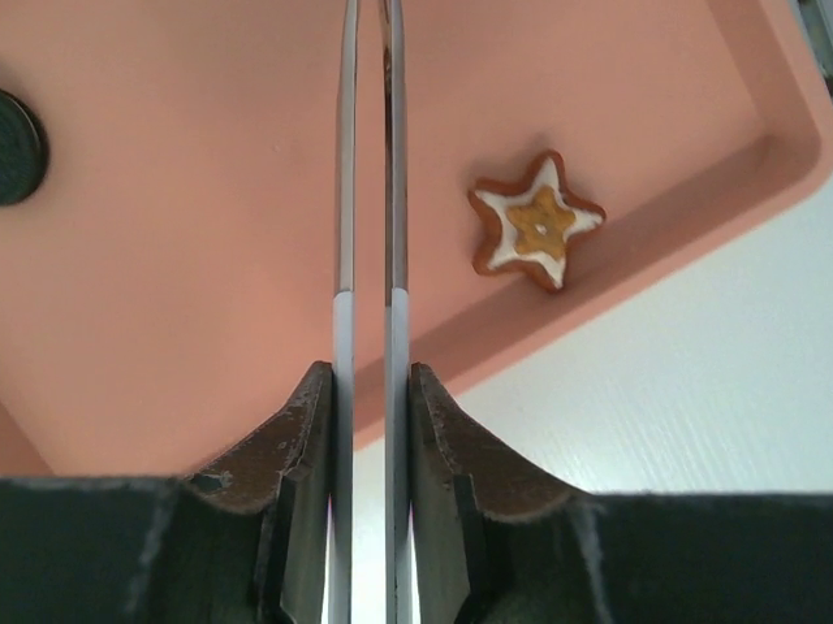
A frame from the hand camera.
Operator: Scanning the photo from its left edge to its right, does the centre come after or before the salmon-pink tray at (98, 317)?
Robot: after
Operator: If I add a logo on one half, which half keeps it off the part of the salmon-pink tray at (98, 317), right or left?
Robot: right
